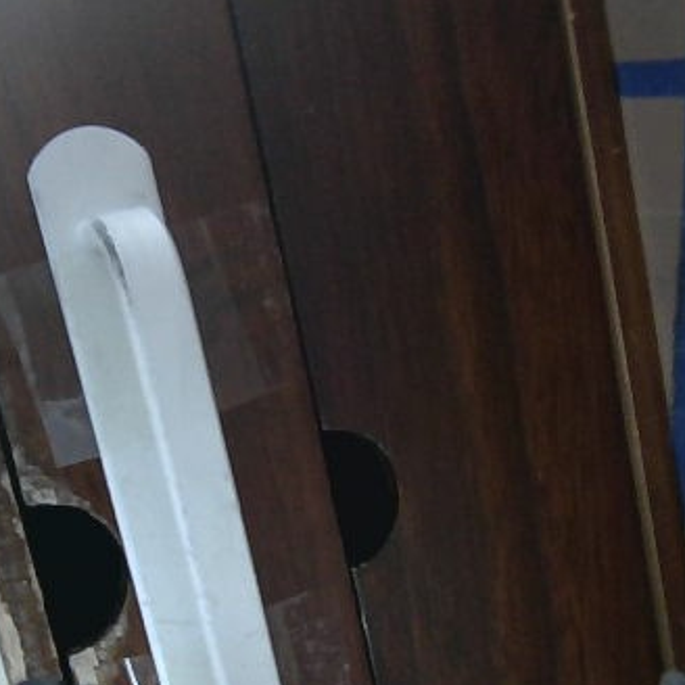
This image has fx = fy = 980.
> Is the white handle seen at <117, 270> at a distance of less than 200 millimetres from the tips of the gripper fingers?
Yes
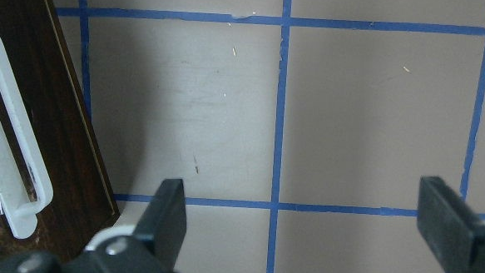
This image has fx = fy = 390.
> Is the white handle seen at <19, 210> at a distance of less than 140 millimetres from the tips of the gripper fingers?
No
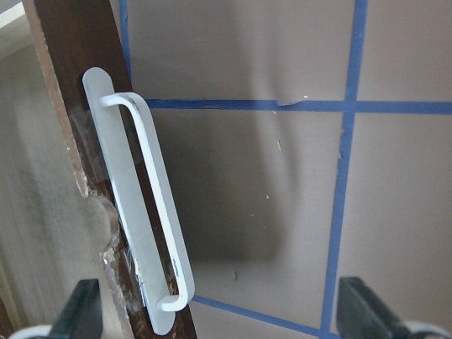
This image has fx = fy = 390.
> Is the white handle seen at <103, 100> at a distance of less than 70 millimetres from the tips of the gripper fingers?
No
